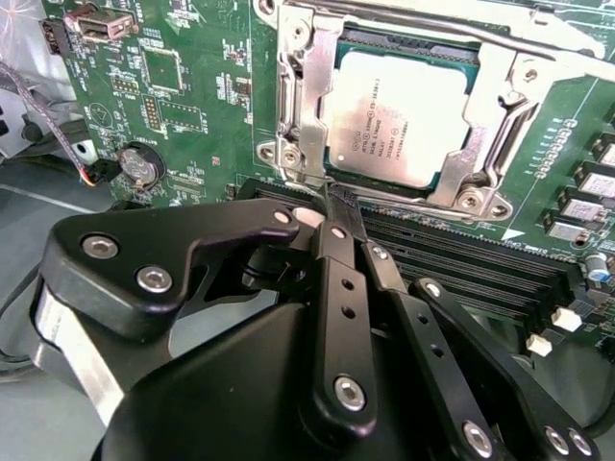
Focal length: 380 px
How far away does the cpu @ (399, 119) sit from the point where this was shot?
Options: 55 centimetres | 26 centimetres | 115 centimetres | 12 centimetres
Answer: 12 centimetres
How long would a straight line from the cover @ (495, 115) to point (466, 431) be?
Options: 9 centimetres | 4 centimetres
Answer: 9 centimetres
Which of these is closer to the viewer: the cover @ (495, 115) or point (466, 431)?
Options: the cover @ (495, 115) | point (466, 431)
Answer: point (466, 431)
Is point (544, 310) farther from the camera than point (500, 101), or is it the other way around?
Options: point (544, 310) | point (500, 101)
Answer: point (544, 310)
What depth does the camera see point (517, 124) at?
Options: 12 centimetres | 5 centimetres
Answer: 12 centimetres
